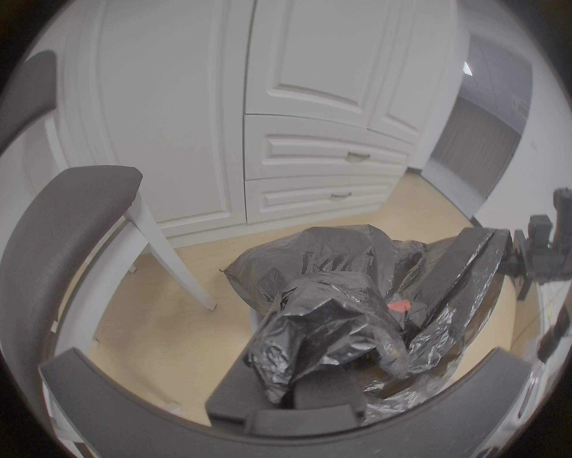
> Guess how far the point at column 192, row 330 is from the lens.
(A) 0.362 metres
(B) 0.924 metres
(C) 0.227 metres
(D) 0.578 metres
A
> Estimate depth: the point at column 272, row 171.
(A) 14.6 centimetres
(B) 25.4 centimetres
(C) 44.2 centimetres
C
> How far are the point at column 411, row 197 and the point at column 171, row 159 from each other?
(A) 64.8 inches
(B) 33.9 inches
A
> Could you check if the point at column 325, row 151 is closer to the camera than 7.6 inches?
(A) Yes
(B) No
B
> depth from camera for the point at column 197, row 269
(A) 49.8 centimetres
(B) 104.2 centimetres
A
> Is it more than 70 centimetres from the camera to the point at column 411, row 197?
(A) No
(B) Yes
B
